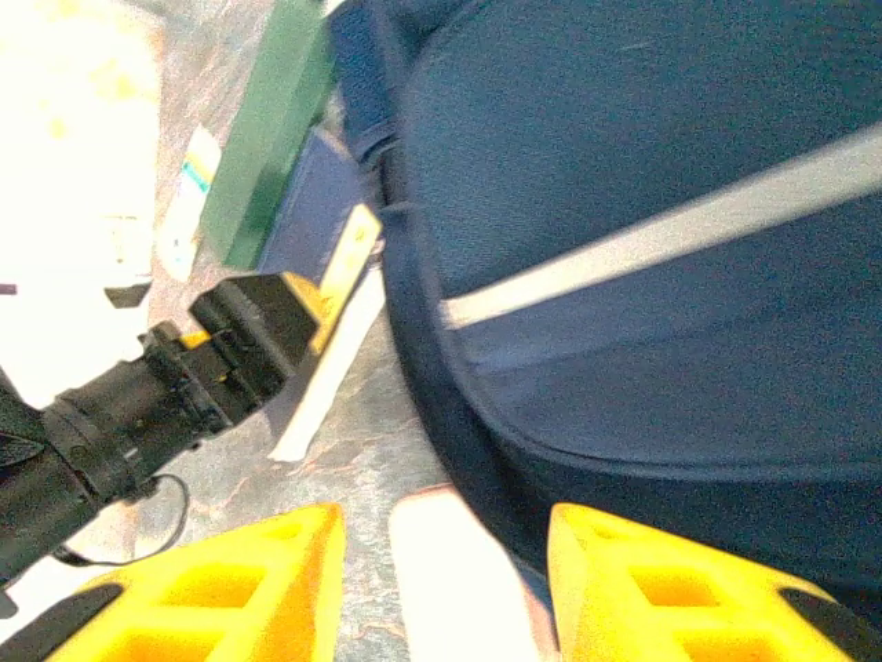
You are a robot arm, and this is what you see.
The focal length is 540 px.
Operator: How far to the side of the end effector does the green book at 292,75 lie (cm)?
Robot: 10.2 cm left, roughly.
Operator: In the wrist-mounted camera's picture, how far above or below the tool's aim does the green book at 292,75 appear (cm)?
Robot: 6.7 cm up.
